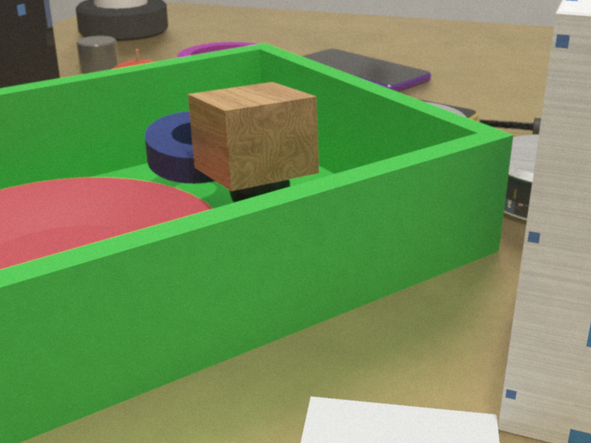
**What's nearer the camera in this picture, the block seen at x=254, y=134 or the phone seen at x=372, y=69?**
The nearer one is the block.

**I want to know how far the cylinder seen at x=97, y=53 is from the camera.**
82.1 centimeters.

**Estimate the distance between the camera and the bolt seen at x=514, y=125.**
That's 66.1 centimeters.

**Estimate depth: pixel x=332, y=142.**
About 57.7 centimeters from the camera.

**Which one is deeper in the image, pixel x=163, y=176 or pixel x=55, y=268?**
Pixel x=163, y=176 is further.

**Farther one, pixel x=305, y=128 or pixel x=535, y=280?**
I'd go with pixel x=305, y=128.

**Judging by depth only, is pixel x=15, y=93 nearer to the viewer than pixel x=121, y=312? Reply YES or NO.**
NO.

